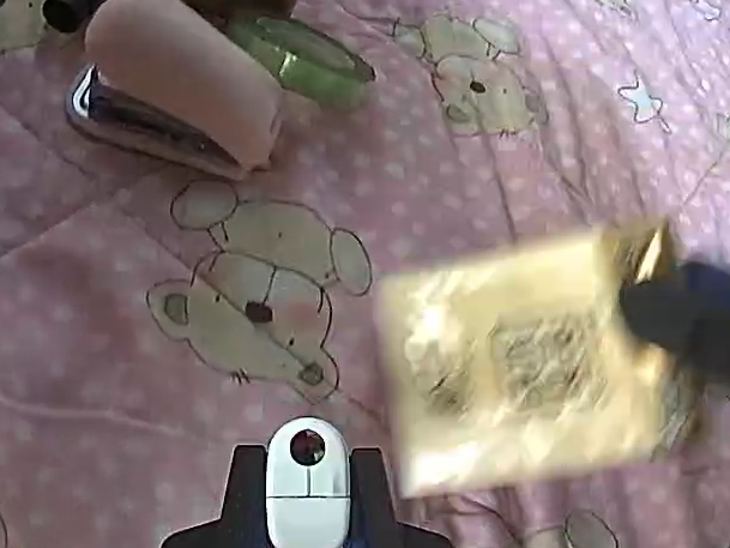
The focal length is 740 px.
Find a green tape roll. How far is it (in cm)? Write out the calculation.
Location: (307, 62)
Edge pixels: (228, 22), (366, 92)
Size in pixels = √((366 − 228)² + (92 − 22)²) = 155 px
Actual size ≈ 4.6 cm
Distance from the camera = focal length × actual size ÷ size in pixels = 740 × 4.6 ÷ 155 = 22.0 cm
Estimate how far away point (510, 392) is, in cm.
16.5
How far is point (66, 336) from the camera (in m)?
0.174
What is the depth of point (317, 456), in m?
0.119
